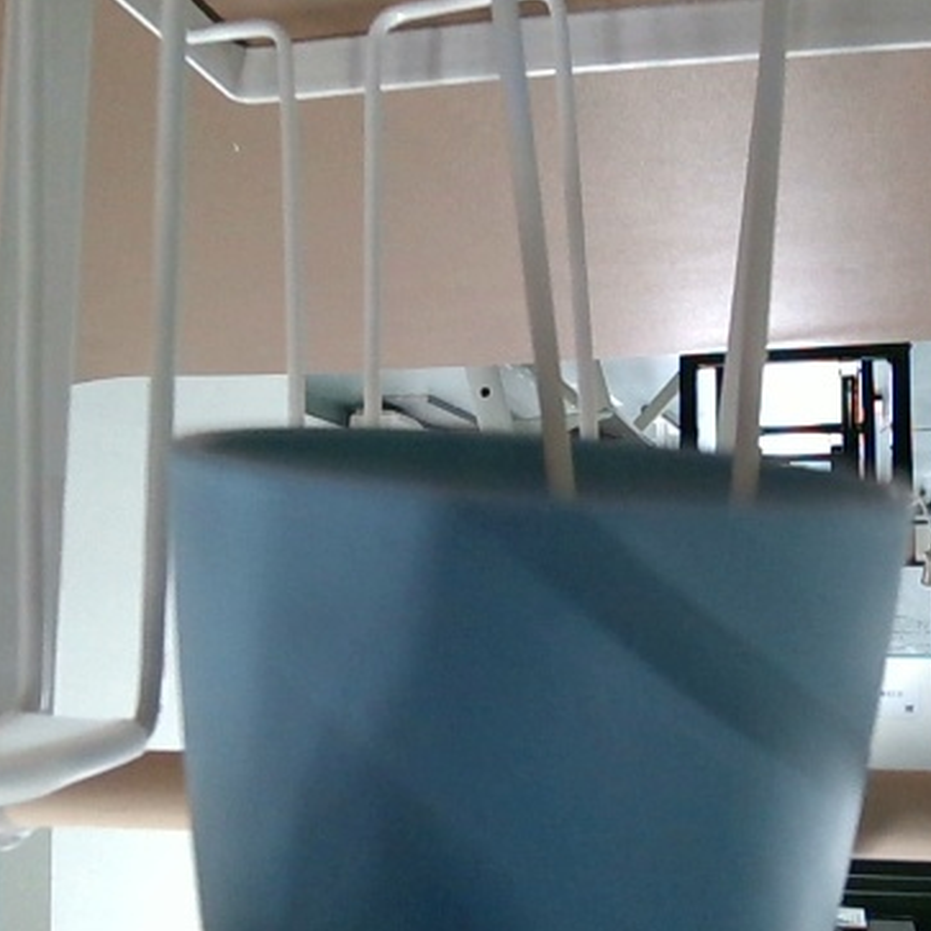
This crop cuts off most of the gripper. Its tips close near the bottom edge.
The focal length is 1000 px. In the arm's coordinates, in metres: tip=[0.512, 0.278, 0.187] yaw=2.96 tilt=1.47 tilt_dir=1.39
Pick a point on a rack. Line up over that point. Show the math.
Rack: pixel (901, 21)
Spot straight below the gripper: above the picture
Offset right in the picture ≈ 0.077 m
Offset up in the picture ≈ -0.052 m
Picture right, in the arm's axes = (cos(yaw), sin(yaw)) = (cos(2.96), sin(2.96)) = (-0.984, 0.181)
Picture up, in the arm's axes = (-sin(yaw), cos(yaw)) = (-0.181, -0.984)
Move = offset right × picture right + offset up × picture up = 0.077 × (-0.984, 0.181) + (-0.052) × (-0.181, -0.984) = (-0.066, 0.065) m
Goal = tip + move = (0.512, 0.278) + (-0.066, 0.065) = (0.446, 0.343) m
Length of the move = √((-0.066)² + 0.065²) = 0.093 m
Lined up already (within 0.02 m)? 0.093 ≥ 0.02, so no
